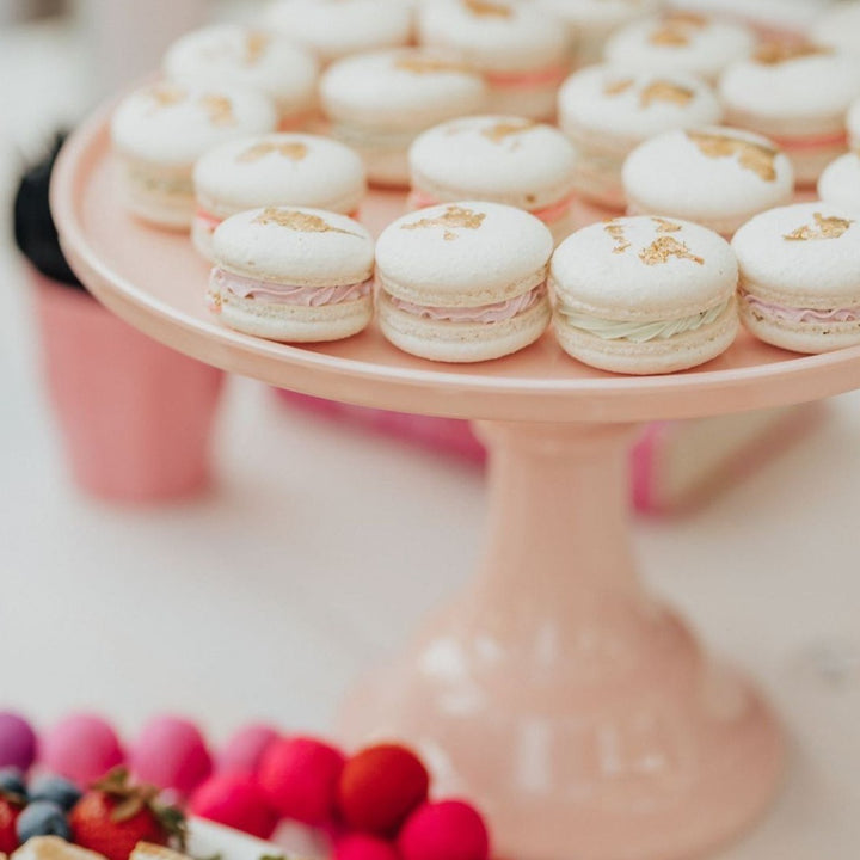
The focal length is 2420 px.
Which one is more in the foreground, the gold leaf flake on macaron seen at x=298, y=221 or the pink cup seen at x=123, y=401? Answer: the gold leaf flake on macaron
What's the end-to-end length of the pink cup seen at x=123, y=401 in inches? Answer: roughly 3.8 inches
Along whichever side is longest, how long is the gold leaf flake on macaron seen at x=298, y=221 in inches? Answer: roughly 1.0 inches
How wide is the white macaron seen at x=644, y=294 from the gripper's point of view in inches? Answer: roughly 1.8 inches
